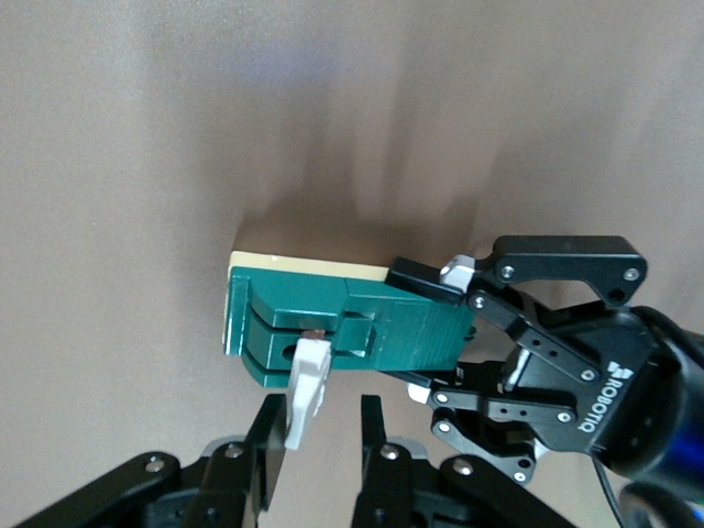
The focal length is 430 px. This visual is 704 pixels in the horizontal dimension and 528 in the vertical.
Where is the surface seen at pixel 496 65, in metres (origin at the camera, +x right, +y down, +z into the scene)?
(0.062, -0.088, 0.185)

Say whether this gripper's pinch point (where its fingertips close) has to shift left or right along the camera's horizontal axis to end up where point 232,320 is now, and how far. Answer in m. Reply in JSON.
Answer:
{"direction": "left", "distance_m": 0.042}

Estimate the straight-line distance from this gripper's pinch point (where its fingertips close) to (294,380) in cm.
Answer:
2.2

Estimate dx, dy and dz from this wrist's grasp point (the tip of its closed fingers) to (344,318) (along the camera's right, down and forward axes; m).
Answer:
(0.006, -0.036, 0.025)

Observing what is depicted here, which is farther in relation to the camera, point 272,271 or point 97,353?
point 97,353

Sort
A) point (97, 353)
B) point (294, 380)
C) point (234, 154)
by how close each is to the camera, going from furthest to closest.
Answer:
point (97, 353) > point (234, 154) > point (294, 380)

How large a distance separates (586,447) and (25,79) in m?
0.284

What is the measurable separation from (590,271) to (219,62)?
0.169 meters

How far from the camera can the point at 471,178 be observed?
20.5 centimetres

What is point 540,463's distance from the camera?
310 mm

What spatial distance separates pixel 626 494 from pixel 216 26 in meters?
0.255

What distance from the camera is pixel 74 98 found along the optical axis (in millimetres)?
162

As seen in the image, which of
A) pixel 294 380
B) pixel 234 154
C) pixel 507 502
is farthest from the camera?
pixel 234 154

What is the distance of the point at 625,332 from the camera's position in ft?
0.584

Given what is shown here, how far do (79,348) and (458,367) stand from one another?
0.191 metres

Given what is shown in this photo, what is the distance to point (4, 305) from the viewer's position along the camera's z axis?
0.191m

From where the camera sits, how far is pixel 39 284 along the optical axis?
19.0cm

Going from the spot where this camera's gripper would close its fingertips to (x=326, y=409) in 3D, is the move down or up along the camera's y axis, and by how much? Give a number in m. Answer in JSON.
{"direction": "down", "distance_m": 0.025}

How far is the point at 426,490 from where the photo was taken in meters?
0.108

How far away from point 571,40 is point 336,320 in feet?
0.525

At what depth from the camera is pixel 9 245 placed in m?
0.181

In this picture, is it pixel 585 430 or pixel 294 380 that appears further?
pixel 585 430

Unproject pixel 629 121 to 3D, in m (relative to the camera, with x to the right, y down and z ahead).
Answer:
(0.135, -0.071, 0.207)

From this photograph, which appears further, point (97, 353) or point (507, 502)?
point (97, 353)

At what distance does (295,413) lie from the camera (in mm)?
153

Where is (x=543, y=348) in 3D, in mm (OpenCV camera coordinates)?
(82, 36, 184)
